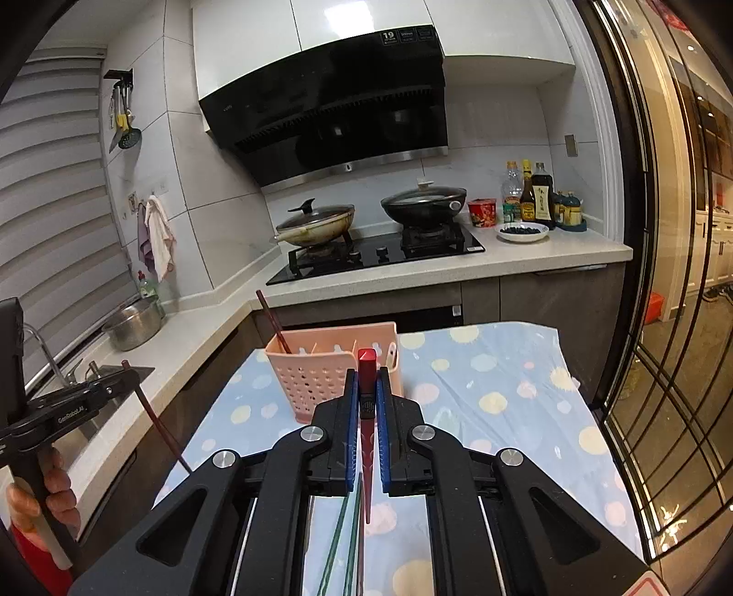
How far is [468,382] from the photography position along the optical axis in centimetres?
45.0

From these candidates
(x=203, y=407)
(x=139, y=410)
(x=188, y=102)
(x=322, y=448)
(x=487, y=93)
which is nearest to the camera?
(x=322, y=448)

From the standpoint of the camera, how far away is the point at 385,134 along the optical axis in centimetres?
100.5

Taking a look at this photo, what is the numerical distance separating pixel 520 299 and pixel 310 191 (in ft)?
3.385

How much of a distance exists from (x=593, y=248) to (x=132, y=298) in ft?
5.779

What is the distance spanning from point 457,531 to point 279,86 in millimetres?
1114

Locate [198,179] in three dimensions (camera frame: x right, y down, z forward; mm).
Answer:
(-618, -471, 822)

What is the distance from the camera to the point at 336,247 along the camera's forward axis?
3.640ft

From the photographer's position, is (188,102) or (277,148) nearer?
(188,102)

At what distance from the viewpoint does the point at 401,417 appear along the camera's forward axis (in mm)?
85

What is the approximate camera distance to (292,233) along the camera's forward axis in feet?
3.149

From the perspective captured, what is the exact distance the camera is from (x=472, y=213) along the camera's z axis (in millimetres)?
1098

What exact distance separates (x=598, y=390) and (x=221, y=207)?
1.763 meters

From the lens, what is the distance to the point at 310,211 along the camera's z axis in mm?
1021

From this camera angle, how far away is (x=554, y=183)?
106.8 centimetres

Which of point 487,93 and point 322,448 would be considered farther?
point 487,93

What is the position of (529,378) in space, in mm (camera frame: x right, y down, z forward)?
(273, 118, 415)
